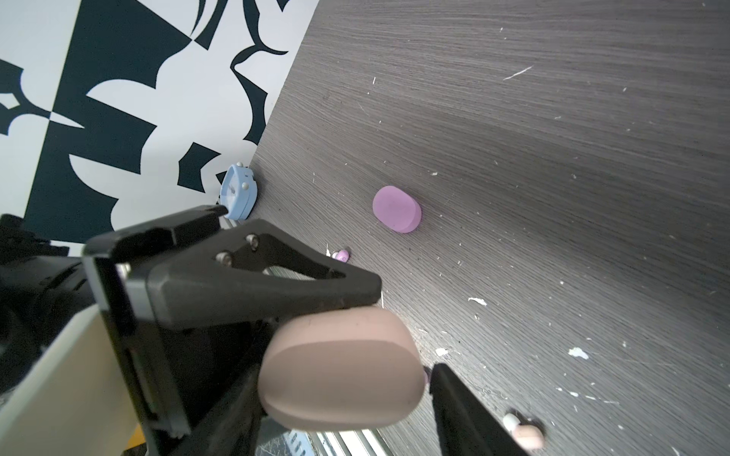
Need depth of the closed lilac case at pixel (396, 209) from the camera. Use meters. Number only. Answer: 0.287
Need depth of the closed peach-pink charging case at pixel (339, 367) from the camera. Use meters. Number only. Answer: 0.087
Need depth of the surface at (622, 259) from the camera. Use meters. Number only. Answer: 0.188
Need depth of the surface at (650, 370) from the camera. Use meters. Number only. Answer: 0.172
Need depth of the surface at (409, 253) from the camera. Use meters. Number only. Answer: 0.296
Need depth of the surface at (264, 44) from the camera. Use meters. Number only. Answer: 0.545
